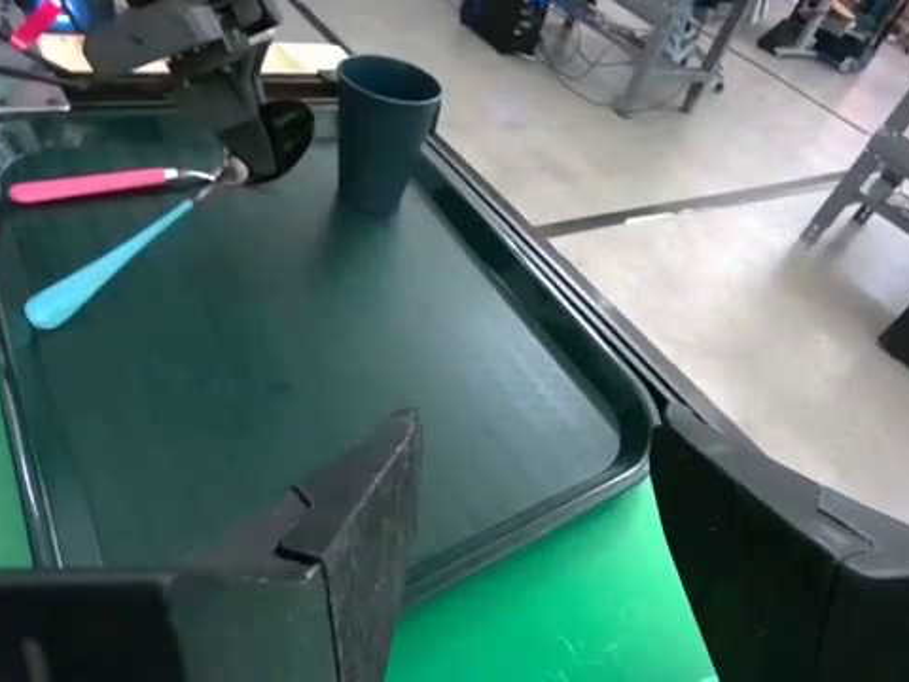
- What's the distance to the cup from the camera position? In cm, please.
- From the lens, the cup is about 45.4 cm away.
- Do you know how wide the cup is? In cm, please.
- The estimated width of the cup is 7.0 cm.
